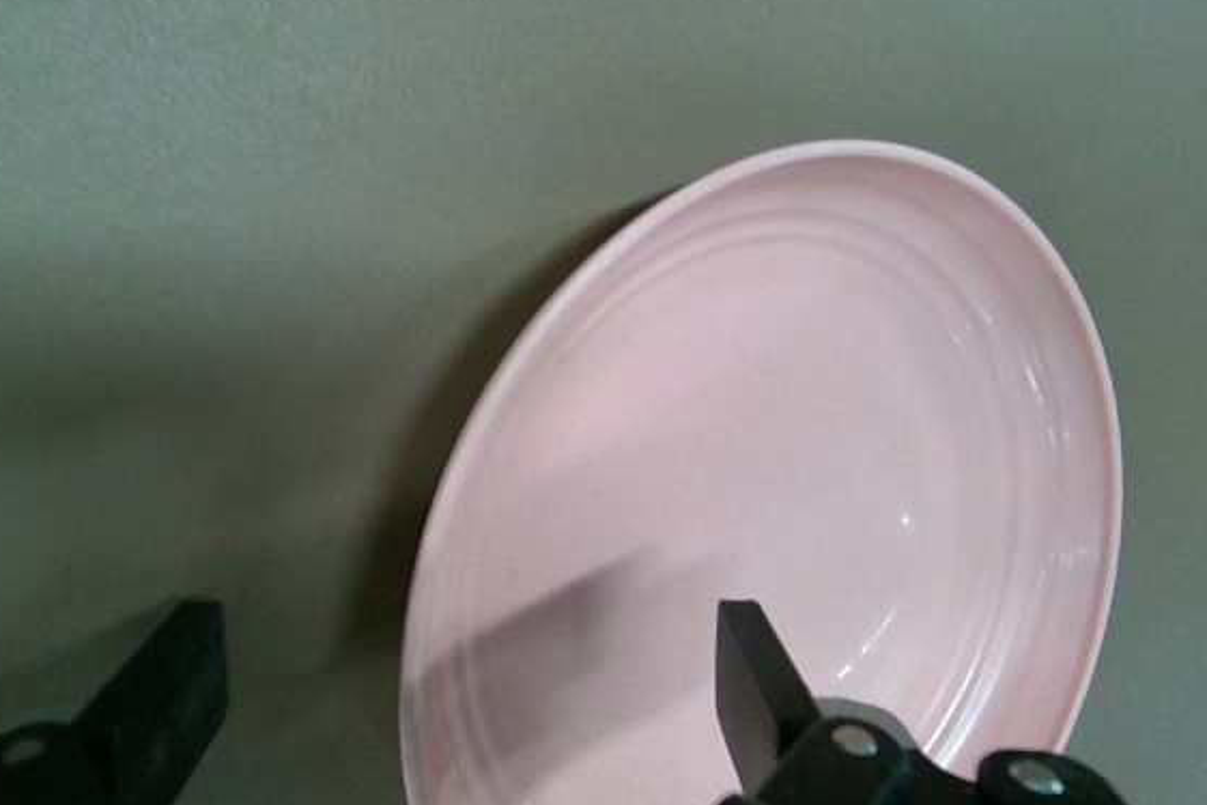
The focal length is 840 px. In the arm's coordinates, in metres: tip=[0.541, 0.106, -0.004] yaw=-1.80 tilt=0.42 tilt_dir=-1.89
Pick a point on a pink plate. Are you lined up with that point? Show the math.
Pink plate: at (816, 397)
Spot straight below the gripper: (472, 619)
Error right in the image ≈ 0.091 m
Error up in the image ≈ 0.033 m
Image right, in the arm's axes = (cos(yaw), sin(yaw)) = (cos(-1.80), sin(-1.80)) = (-0.227, -0.974)
Image up, in the arm's axes = (-sin(yaw), cos(yaw)) = (0.974, -0.227)
Move = error right * image right + error up * image up = 0.091 * (-0.227, -0.974) + 0.033 * (0.974, -0.227) = (0.011, -0.096) m
Goal = tip + move = (0.541, 0.106) + (0.011, -0.096) = (0.552, 0.010) m
Distance to move = sqrt(0.011^2 + (-0.096)^2) = 0.097 m
Lined up (within 0.02 m)? 0.097 >= 0.02, so no
